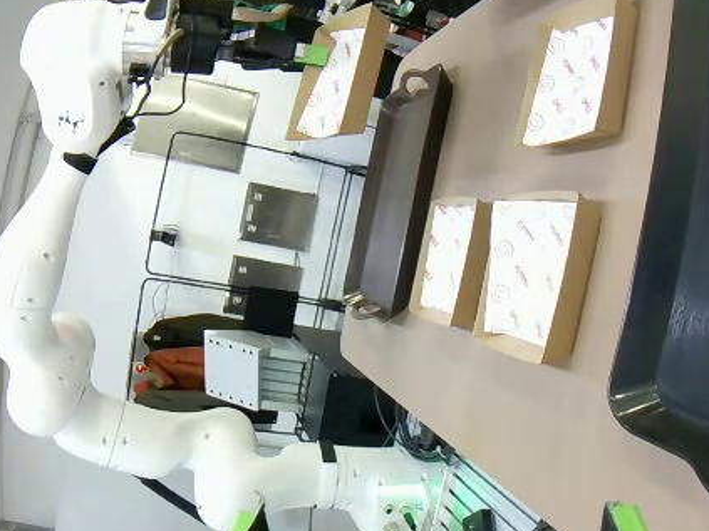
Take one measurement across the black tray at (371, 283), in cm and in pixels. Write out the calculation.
Actual span ≈ 40.4 cm
Opposite edges: (372, 313), (421, 70)
Span in pixels = √((421 − 372)² + (313 − 70)²) = 248 px
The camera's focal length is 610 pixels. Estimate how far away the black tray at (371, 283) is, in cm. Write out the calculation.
Depth = focal length × actual span ÷ span in pixels = 610 × 40.4 ÷ 248 = 99.4 cm
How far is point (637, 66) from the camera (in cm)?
45.1
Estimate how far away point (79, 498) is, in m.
3.90
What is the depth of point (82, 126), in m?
0.56
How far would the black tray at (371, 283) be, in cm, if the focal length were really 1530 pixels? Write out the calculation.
Depth = focal length × actual span ÷ span in pixels = 1530 × 40.4 ÷ 248 = 249.2 cm
